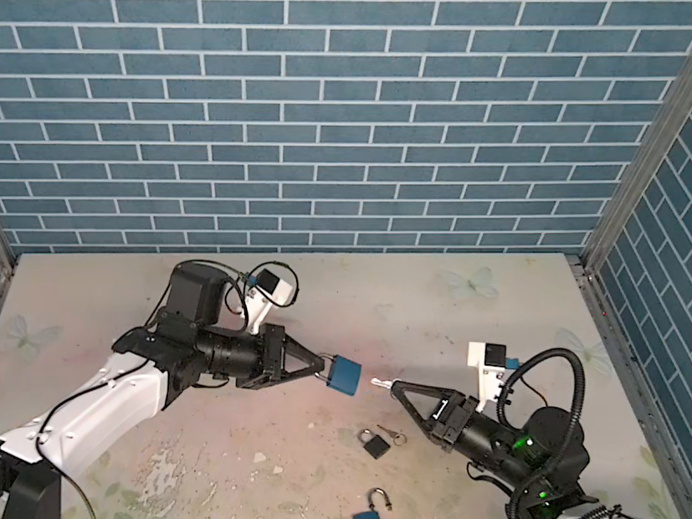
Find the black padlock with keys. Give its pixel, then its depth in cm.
(376, 444), 97.8 cm
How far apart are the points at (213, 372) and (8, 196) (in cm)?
65.6
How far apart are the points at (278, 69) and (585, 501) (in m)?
0.734
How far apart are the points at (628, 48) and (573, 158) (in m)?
0.203
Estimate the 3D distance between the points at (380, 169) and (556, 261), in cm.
43.8
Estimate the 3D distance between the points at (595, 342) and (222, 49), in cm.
82.2
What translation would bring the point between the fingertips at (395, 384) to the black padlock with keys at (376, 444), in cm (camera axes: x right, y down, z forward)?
0.5, 11.6, 17.9
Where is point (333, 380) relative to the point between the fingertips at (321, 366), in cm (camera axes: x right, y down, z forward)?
1.5, 1.9, 0.0
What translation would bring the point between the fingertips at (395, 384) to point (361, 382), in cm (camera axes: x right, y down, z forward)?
-4.2, -0.1, 1.5
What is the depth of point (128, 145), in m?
1.066
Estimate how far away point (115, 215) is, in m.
1.187
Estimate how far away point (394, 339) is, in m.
1.112
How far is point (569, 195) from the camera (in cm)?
115.7
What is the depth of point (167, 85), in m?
0.983
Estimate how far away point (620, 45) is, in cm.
93.4
